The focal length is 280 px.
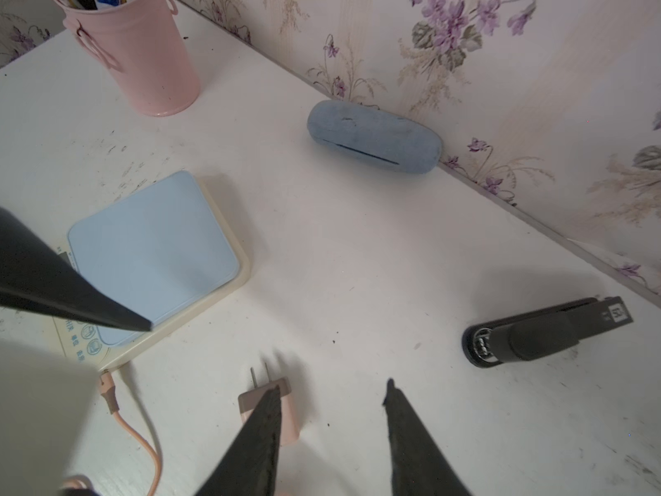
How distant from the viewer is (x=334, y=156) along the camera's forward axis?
1.127ft

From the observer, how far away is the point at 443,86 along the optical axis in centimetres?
30.8

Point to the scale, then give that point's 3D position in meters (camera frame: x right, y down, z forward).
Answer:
(153, 253), at (-0.164, 0.005, 0.257)

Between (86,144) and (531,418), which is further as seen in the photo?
(86,144)

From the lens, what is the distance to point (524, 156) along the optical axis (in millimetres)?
309

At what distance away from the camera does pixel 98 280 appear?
0.810 feet

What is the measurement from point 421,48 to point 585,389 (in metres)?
0.357

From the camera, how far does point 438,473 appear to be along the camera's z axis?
0.062m

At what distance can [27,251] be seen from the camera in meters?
0.096

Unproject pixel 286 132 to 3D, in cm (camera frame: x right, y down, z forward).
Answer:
(-5.6, -13.7, 35.3)

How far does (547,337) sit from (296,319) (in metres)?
0.214

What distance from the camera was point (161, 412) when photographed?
24.3cm

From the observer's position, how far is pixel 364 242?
12.08 inches

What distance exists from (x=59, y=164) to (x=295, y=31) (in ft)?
1.077

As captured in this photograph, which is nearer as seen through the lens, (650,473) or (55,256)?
(55,256)

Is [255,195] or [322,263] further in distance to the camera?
[255,195]

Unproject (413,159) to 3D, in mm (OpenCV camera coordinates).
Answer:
(94, -93, 314)

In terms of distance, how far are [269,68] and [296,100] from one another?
0.067 m
